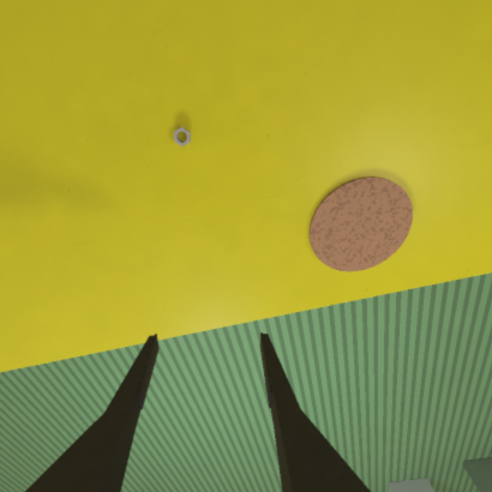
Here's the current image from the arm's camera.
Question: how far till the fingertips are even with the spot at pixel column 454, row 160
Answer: 15.0 cm

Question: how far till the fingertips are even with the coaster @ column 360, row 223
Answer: 14.8 cm

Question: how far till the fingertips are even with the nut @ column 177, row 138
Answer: 14.3 cm

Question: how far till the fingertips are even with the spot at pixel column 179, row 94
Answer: 14.9 cm

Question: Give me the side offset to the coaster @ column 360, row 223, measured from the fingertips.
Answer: Right by 14.1 cm

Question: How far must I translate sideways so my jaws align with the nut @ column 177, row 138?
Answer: Left by 3.1 cm

